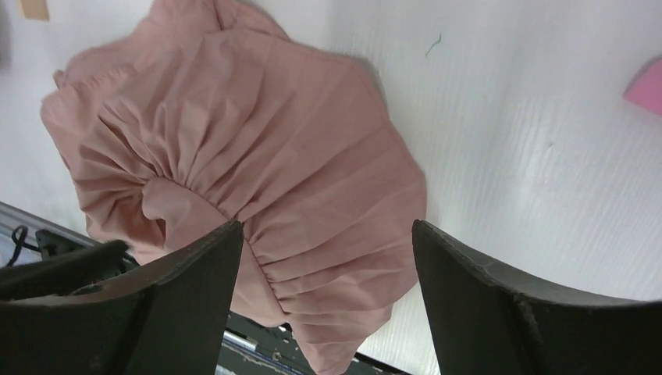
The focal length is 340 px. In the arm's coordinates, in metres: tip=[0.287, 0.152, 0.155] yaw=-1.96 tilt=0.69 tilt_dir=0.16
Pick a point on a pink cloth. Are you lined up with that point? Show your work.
Pink cloth: pixel (217, 124)
Where the gripper would land if it went straight down: (391, 165)
Gap right in the image ≈ -0.111 m
Gap up in the image ≈ 0.032 m
Image right, in the arm's axes = (cos(yaw), sin(yaw)) = (cos(-1.96), sin(-1.96)) = (-0.379, -0.925)
Image up, in the arm's axes = (-sin(yaw), cos(yaw)) = (0.925, -0.379)
Move = gap right * image right + gap up * image up = -0.111 * (-0.379, -0.925) + 0.032 * (0.925, -0.379) = (0.072, 0.091) m
New position = tip + move = (0.287, 0.152) + (0.072, 0.091) = (0.359, 0.243) m
Distance to move = sqrt(0.072^2 + 0.091^2) = 0.116 m
Lined up (within 0.02 m)? 0.116 >= 0.02, so no
